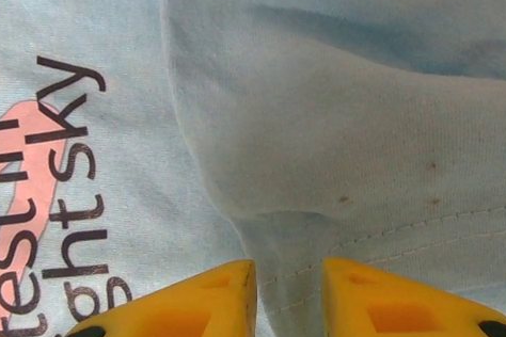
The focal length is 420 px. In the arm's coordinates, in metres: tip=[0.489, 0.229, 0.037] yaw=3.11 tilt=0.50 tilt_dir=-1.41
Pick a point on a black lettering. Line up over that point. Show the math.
Black lettering: pixel (70, 271)
Spot straight below the gripper: (292, 266)
Offset right in the image: about -0.062 m
Offset up in the image: about -0.005 m
Image right, in the arm's axes = (cos(yaw), sin(yaw)) = (cos(3.11), sin(3.11)) = (-1.000, 0.032)
Image up, in the arm's axes = (-sin(yaw), cos(yaw)) = (-0.032, -1.000)
Move = offset right * image right + offset up * image up = -0.062 * (-1.000, 0.032) + (-0.005) * (-0.032, -1.000) = (0.062, 0.003) m
Goal = tip + move = (0.489, 0.229) + (0.062, 0.003) = (0.551, 0.232) m
Length of the move = sqrt(0.062^2 + 0.003^2) = 0.062 m
Lined up before the move (within 0.02 m)? 0.062 >= 0.02, so no
